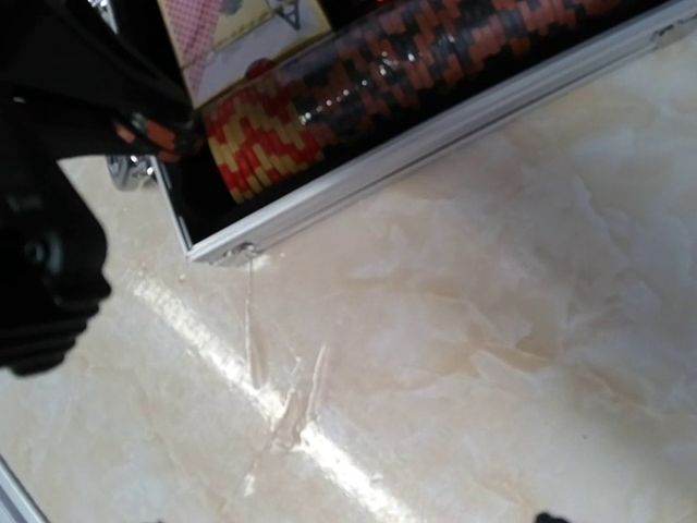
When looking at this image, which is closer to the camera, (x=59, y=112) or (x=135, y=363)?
(x=59, y=112)

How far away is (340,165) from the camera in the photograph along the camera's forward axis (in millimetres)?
193

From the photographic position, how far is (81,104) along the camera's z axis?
0.152m

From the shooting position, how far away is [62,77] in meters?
0.139

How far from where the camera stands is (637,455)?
0.175 metres

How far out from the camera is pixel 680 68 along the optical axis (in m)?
0.180

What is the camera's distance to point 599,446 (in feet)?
0.589

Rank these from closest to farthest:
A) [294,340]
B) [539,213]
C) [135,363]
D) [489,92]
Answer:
[489,92] → [539,213] → [294,340] → [135,363]

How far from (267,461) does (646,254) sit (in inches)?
6.52

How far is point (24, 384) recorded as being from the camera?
26.8 centimetres

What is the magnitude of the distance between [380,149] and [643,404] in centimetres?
12.6

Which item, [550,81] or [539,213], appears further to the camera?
[539,213]

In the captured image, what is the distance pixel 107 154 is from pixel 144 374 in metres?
0.113

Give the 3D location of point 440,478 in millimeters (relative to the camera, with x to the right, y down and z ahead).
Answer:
(36, 80, 197)

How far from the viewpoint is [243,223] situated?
19.5 centimetres

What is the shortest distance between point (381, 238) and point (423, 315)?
0.033 metres

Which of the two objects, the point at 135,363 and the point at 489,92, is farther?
the point at 135,363

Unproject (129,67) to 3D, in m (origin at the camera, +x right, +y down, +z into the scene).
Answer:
(-0.067, -0.061, 0.162)

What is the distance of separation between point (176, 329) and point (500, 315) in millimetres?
137

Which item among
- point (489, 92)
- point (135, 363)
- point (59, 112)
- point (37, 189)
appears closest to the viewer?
point (37, 189)

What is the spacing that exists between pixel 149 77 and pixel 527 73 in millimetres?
122

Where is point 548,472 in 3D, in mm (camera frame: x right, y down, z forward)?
(73, 75, 184)

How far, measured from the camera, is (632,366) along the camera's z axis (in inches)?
7.03
